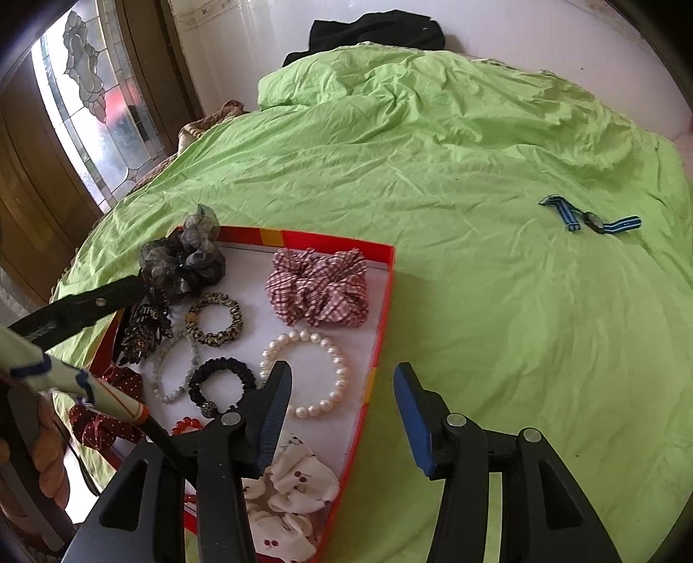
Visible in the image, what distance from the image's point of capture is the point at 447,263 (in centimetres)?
24.9

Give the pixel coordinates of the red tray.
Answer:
(381, 312)

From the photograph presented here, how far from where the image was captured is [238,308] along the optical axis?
22.5cm

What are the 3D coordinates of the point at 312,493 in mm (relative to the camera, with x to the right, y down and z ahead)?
(-17, 109, 121)

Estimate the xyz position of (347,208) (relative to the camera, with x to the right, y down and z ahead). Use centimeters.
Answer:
(0.6, -10.9, 30.9)

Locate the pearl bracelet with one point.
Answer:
[302, 372]

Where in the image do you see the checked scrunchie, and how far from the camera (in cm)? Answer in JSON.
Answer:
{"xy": [320, 295], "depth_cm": 20.1}

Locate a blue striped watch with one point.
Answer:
(589, 216)

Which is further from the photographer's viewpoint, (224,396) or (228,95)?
(228,95)

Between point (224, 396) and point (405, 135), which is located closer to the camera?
point (224, 396)

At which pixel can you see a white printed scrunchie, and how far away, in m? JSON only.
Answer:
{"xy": [294, 489], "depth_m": 0.124}

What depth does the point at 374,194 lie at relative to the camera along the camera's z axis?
32.1 cm

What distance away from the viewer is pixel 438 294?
23.1 cm

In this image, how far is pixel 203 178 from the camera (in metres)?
0.41

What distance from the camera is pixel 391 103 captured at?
0.39 metres

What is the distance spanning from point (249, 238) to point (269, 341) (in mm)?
123

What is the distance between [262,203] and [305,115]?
0.22 m

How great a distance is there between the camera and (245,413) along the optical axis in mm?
79

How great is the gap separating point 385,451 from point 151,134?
1195 mm

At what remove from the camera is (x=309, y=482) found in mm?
122

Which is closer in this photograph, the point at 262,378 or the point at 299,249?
the point at 262,378

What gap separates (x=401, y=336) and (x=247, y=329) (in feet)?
0.43
